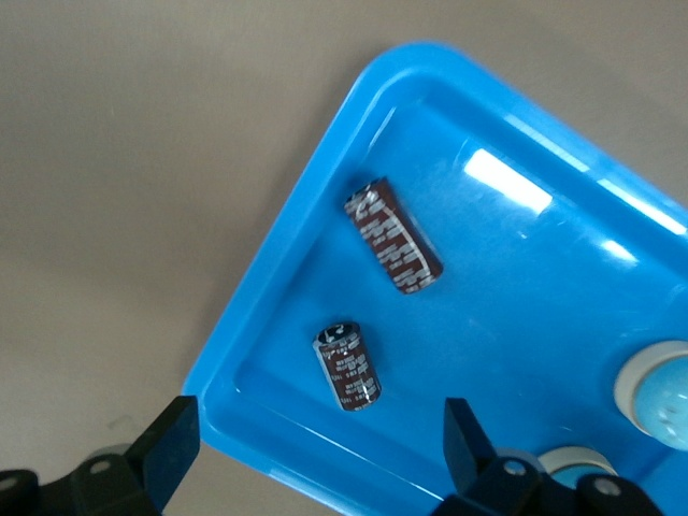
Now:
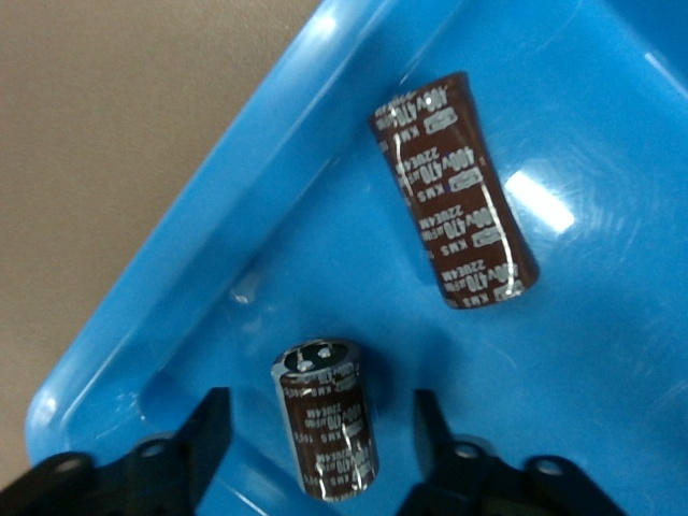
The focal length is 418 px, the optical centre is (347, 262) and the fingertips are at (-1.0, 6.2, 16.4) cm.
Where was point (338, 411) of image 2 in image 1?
[353, 359]
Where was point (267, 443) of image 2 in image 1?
[315, 391]
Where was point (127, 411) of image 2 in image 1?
[227, 387]
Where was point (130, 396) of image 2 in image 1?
[228, 378]
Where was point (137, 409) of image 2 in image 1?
[233, 385]
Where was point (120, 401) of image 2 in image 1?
[223, 382]
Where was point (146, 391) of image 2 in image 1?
[237, 374]
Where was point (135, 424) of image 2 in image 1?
[234, 394]
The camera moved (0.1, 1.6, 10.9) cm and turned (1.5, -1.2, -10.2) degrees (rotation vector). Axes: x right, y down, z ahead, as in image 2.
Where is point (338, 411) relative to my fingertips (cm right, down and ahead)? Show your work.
Match in image 1: (353, 359)
Lens distortion: small
With the camera's turn undone = (353, 359) rotated by (-1.5, 1.2, 10.2) degrees = (343, 371)
Disparity in y = 371 - 411 = -40 px
Pixels from centre = 371 - 262 = 109 px
Depth = (focal length * move down - pixels from centre * move ahead) / disparity = (418 * 1.6 - 109 * 10.9) / (-40) = (668.8 - 1188.1) / (-40) = -519.3 / (-40) = 13.0 cm
Right of the camera = (x - centre x) * depth / focal length = (338 - 347) * 13.0 / 418 = -0.3 cm
Down from the camera = (y - centre y) * depth / focal length = (411 - 262) * 13.0 / 418 = 4.6 cm
From the fingertips = (right, down, depth) - fingertips = (-0.3, 4.6, 13.0) - (-1.0, 6.2, 16.4) = (0.7, -1.6, -3.4) cm
Between the fingers? no
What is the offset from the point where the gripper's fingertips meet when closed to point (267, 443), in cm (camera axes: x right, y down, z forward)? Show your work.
Match in image 1: (315, 391)
Lens distortion: small
With the camera's turn undone = (315, 391) rotated by (-1.5, 1.2, 10.2) degrees = (300, 396)
Disparity in y = 396 - 443 = -47 px
Pixels from centre = 396 - 262 = 134 px
Depth = (focal length * move down - pixels from centre * move ahead) / disparity = (418 * 1.6 - 134 * 10.9) / (-47) = (668.8 - 1460.6) / (-47) = -791.8 / (-47) = 16.8 cm
Right of the camera = (x - centre x) * depth / focal length = (267 - 347) * 16.8 / 418 = -3.2 cm
Down from the camera = (y - centre y) * depth / focal length = (443 - 262) * 16.8 / 418 = 7.3 cm
From the fingertips = (right, down, depth) - fingertips = (-3.2, 7.3, 16.8) - (-1.0, 6.2, 16.4) = (-2.2, 1.1, 0.4) cm
Between the fingers? maybe
